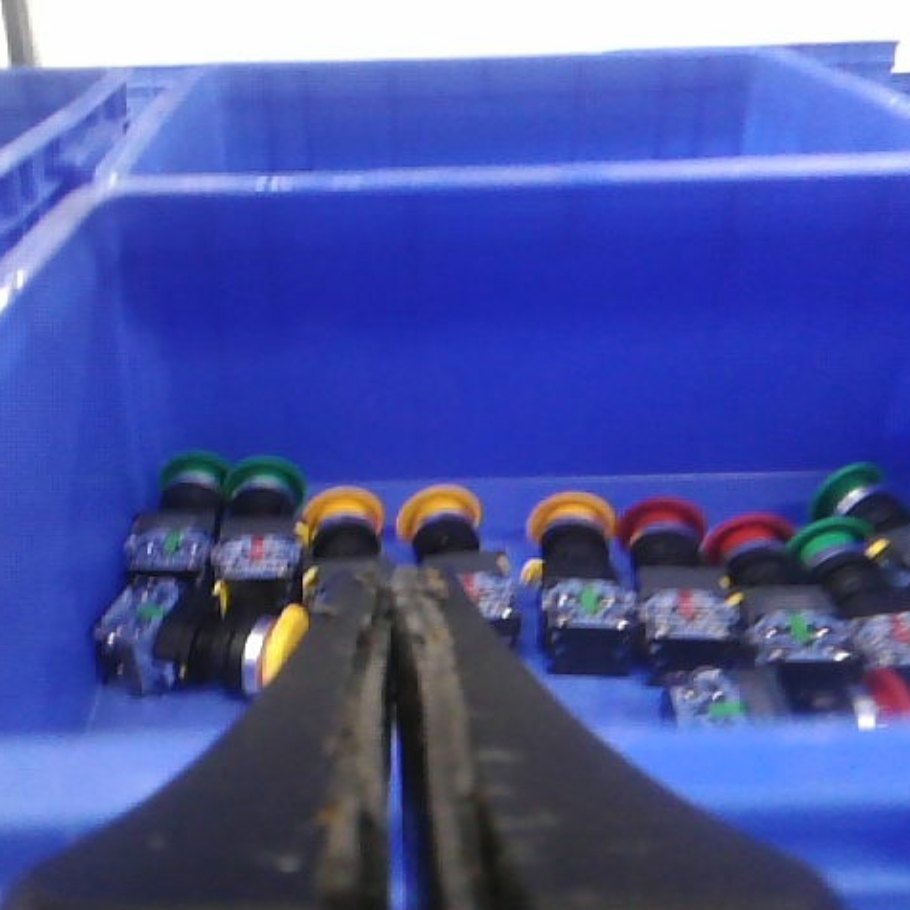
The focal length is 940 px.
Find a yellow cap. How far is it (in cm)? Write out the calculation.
Location: (439, 499)
Edge pixels: (397, 519), (478, 500)
Size in the image = sqrt((478 - 397)^2 + (519 - 500)^2) = 83 px
True size: about 3.7 cm
Distance from the camera = focal length * true size / size in the image = 940 * 3.7 / 83 = 41.9 cm
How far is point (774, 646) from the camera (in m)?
0.352
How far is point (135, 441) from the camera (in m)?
0.426
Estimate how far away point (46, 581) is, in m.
0.318
